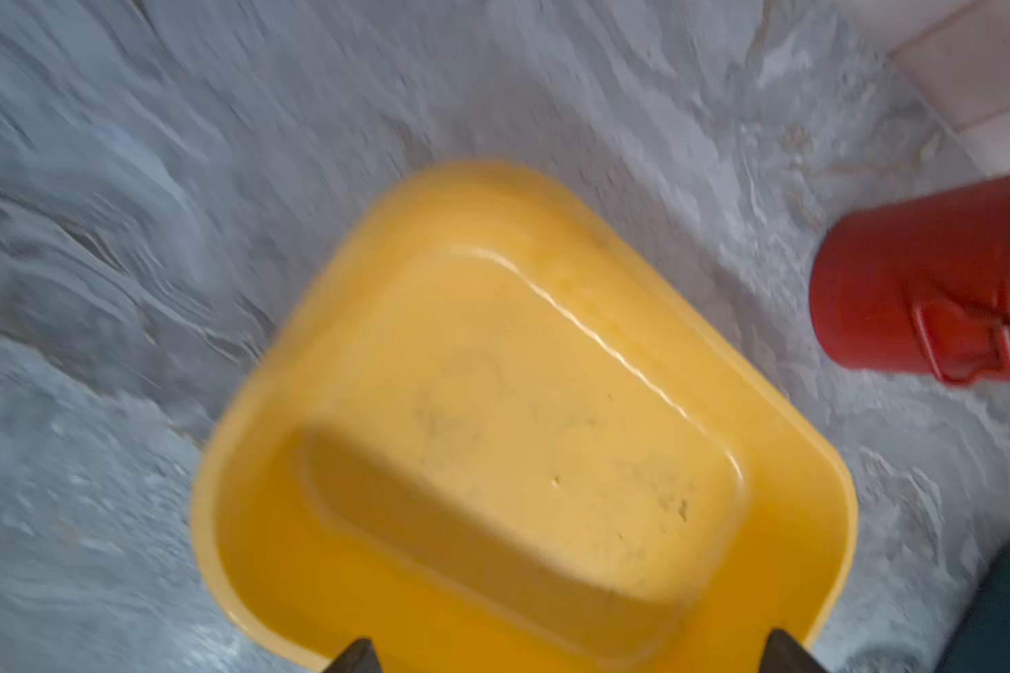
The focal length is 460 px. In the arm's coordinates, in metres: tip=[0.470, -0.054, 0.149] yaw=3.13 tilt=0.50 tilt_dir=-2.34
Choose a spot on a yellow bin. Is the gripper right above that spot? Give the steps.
Yellow bin: at (510, 480)
Spot straight below the gripper: (473, 475)
Offset right in the image: about 0.018 m
Offset up in the image: about -0.005 m
Image right, in the arm's axes = (cos(yaw), sin(yaw)) = (cos(3.13), sin(3.13)) = (-1.000, 0.012)
Image up, in the arm's axes = (-sin(yaw), cos(yaw)) = (-0.012, -1.000)
Move = offset right * image right + offset up * image up = 0.018 * (-1.000, 0.012) + (-0.005) * (-0.012, -1.000) = (-0.018, 0.005) m
Target = tip + move = (0.470, -0.054) + (-0.018, 0.005) = (0.452, -0.049) m
Distance to move = sqrt((-0.018)^2 + 0.005^2) = 0.019 m
Lined up (within 0.02 m)? 0.019 < 0.02, so yes
